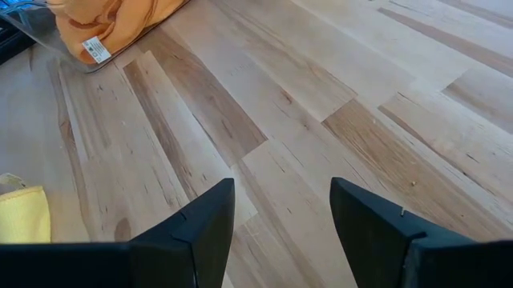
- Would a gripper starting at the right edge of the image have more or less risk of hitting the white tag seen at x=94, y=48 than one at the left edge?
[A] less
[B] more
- A
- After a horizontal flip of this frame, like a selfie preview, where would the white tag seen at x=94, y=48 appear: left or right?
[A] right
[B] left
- A
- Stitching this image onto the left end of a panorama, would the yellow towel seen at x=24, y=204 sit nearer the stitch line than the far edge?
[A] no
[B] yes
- A
